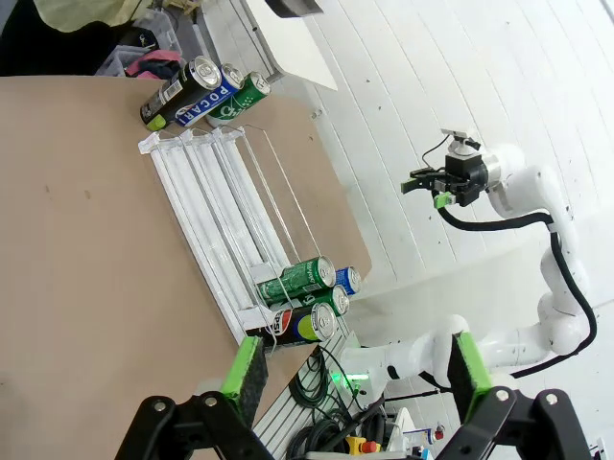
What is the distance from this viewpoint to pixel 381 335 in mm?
2207

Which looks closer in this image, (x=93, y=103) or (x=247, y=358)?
(x=247, y=358)

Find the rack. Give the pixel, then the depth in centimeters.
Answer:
(231, 231), 58.0 centimeters

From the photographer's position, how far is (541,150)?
1.523m

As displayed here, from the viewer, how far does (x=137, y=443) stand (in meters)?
0.076

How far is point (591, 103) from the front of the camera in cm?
132.3

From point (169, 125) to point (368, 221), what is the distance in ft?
5.379

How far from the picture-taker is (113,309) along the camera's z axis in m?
0.364

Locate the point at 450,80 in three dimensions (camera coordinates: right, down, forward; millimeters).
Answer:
(776, -824, 1627)

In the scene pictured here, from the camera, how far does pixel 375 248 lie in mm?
2075

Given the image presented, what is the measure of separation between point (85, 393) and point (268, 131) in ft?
2.214

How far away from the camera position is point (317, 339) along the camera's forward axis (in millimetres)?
457

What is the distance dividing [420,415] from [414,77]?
7.173 ft

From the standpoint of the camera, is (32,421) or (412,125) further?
(412,125)

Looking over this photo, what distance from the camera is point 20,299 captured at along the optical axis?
0.268 m

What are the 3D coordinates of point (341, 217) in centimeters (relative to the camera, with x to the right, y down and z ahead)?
(10.4, -4.9, 101.7)

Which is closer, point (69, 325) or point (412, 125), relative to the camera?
point (69, 325)

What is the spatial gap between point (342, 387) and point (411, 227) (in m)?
1.199
